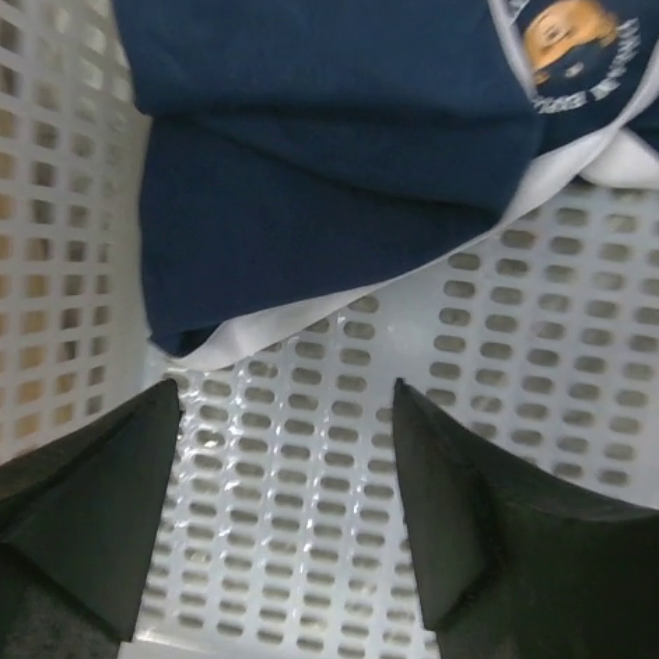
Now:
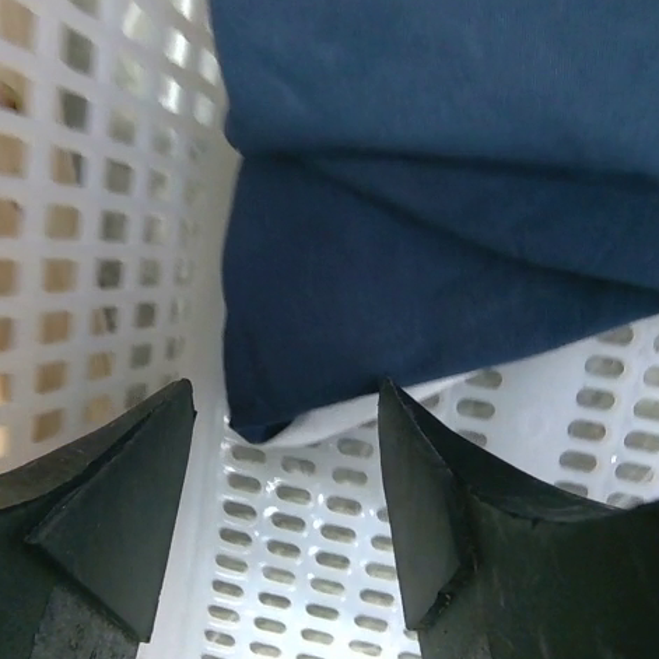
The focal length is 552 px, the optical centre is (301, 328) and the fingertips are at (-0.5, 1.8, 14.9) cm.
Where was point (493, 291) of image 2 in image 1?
[358, 220]
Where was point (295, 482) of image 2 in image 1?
[216, 401]
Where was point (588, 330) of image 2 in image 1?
[438, 250]
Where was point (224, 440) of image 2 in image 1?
[146, 354]
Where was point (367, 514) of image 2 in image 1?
[276, 428]
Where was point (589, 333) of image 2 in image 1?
[440, 253]
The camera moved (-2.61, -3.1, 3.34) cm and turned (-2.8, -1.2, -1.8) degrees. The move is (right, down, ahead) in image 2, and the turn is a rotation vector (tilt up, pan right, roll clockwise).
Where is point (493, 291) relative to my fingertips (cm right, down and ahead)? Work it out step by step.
In image 1: (358, 220)
Lens distortion: small
Without the rotation = (358, 220) rotated by (2.8, 1.2, 1.8) degrees = (374, 193)
Disparity in x = 374 − 493 = -119 px
Pixels from centre = 374 − 301 = 73 px
Depth = (focal length × move right − pixels from centre × move ahead) / disparity = (552 × (-2.61) − 73 × 3.34) / (-119) = (-1440.72 − 243.82) / (-119) = -1684.54 / (-119) = 14.2 cm
Right of the camera = (x − centre x) × depth / focal length = (493 − 301) × 14.2 / 552 = 4.9 cm
Down from the camera = (y − centre y) × depth / focal length = (291 − 328) × 14.2 / 552 = -1.0 cm
Offset = (right, down, depth) − fingertips = (4.9, -1.0, 14.2) − (-0.5, 1.8, 14.9) = (5.4, -2.8, -0.7) cm
Would the fingertips close on that exact spot? no
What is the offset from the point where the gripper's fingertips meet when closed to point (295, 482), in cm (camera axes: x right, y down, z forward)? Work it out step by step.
In image 1: (216, 401)
Lens distortion: small
Without the rotation = (216, 401) rotated by (2.8, 1.2, 1.8) degrees = (226, 371)
Disparity in y = 371 − 482 = -111 px
Pixels from centre = 371 − 328 = 43 px
Depth = (focal length × move down − pixels from centre × move ahead) / disparity = (552 × (-3.1) − 43 × 3.34) / (-111) = (-1711.2 − 143.62) / (-111) = -1854.82 / (-111) = 16.7 cm
Right of the camera = (x − centre x) × depth / focal length = (295 − 301) × 16.7 / 552 = -0.2 cm
Down from the camera = (y − centre y) × depth / focal length = (482 − 328) × 16.7 / 552 = 4.7 cm
Offset = (right, down, depth) − fingertips = (-0.2, 4.7, 16.7) − (-0.5, 1.8, 14.9) = (0.3, 2.9, 1.8) cm
Would the fingertips close on that exact spot? no
